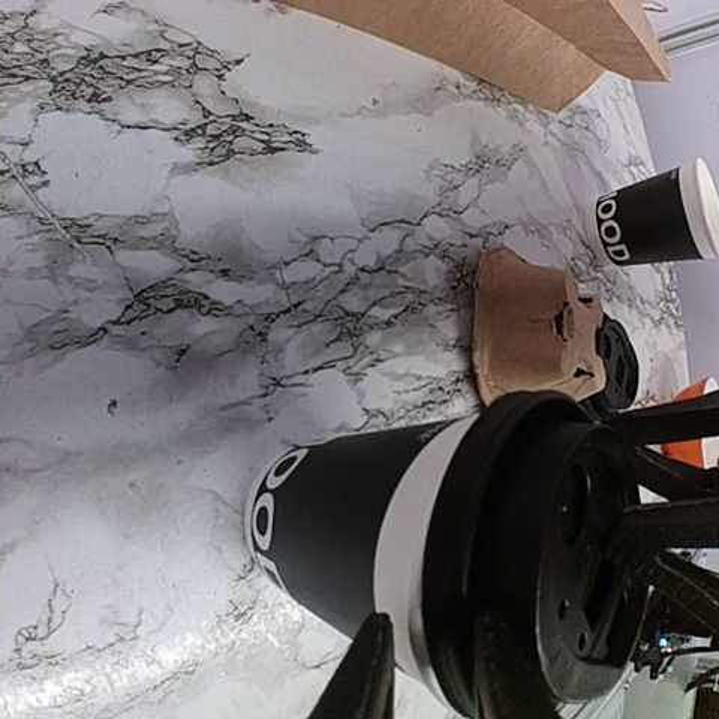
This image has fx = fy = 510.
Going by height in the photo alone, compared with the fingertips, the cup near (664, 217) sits higher.
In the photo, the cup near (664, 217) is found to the right of the gripper.
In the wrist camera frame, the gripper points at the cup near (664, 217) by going up.
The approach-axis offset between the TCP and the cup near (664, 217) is 0.313m.
